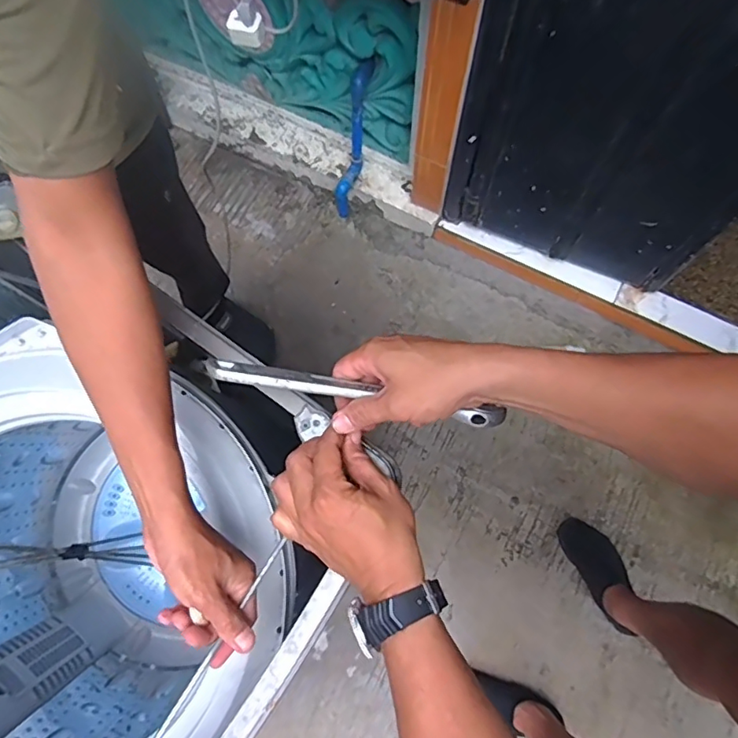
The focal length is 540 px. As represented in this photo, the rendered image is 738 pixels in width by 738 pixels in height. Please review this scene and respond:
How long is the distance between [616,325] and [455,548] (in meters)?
0.660

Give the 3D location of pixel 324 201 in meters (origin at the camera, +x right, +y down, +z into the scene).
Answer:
(-0.119, -0.449, 1.440)

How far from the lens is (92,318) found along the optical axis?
0.385m

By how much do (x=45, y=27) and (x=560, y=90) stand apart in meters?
0.818

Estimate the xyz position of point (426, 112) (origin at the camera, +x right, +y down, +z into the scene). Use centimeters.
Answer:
(11.2, -50.4, 105.1)

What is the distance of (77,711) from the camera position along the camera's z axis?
0.714 meters

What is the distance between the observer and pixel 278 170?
145.5 cm

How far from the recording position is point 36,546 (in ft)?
2.781

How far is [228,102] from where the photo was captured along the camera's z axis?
1430 mm

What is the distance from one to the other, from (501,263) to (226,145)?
0.806 m

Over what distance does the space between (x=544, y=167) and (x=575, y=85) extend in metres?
0.195

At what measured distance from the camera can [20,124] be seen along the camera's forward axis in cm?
33.4

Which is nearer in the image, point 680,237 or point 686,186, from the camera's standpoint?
point 686,186

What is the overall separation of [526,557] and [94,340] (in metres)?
1.064

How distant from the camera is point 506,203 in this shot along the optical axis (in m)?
1.190

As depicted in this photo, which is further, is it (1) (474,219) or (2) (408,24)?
(1) (474,219)

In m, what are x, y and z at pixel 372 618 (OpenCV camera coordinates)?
(0.002, 0.175, 0.377)

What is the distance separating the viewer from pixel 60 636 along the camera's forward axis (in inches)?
31.40

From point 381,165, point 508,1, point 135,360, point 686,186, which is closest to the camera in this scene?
point 135,360

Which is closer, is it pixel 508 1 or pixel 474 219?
pixel 508 1

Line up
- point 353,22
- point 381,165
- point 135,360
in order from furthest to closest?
point 381,165 > point 353,22 > point 135,360

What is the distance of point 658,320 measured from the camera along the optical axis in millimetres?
1253

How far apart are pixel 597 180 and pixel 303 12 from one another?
2.234 feet
